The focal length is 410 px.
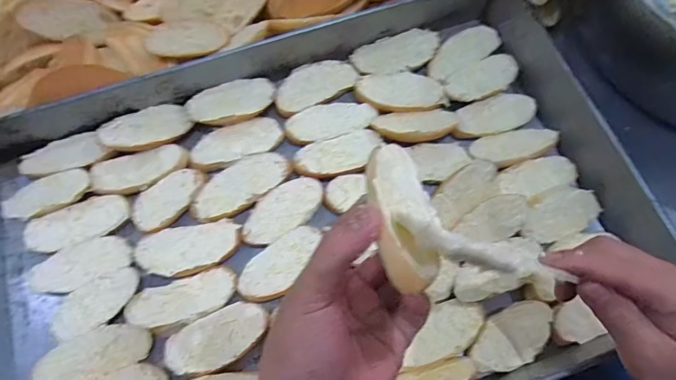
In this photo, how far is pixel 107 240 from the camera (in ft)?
1.273

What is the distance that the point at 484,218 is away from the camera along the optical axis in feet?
1.255

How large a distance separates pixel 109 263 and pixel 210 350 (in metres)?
0.125

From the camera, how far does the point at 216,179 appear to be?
0.406 m

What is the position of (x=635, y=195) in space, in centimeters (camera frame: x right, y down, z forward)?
(26.0, 0.5, 36.1)

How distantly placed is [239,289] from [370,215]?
208mm

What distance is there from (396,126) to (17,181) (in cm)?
39.2

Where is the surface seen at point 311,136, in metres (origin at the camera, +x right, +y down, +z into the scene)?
(-0.027, -0.055, 0.422)

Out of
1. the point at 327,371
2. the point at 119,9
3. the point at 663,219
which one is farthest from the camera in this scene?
the point at 119,9

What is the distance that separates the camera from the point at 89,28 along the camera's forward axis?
44.0 centimetres

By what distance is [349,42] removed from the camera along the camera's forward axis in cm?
44.6

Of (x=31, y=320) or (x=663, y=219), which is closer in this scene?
(x=663, y=219)

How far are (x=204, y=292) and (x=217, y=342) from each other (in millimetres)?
44

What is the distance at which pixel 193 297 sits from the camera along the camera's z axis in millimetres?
370

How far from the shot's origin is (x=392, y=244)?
20.5cm

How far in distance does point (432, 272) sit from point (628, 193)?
270mm

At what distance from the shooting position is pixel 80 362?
34.6 centimetres

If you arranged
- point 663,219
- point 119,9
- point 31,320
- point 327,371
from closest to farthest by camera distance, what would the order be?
point 327,371 → point 663,219 → point 31,320 → point 119,9

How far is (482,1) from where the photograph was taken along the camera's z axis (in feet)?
1.474

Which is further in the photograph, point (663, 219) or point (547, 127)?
point (547, 127)

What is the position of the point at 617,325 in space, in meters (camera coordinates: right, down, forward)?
(0.164, 0.080, 0.242)

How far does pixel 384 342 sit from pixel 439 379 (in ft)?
0.418

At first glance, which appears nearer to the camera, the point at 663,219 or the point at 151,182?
the point at 663,219
